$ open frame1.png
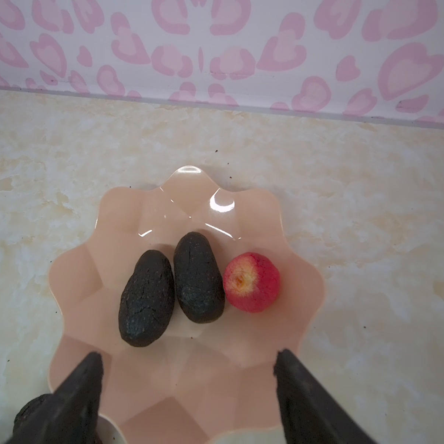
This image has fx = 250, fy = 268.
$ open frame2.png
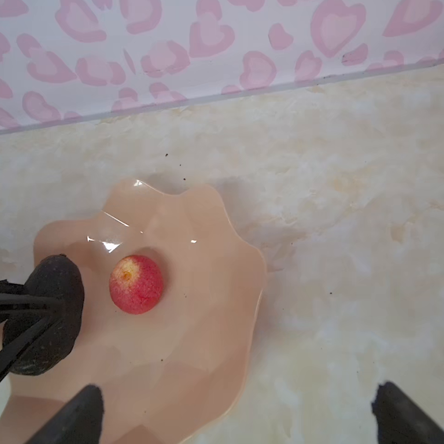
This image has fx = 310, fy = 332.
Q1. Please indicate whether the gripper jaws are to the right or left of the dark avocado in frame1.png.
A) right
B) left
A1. A) right

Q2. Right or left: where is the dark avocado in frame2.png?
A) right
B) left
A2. B) left

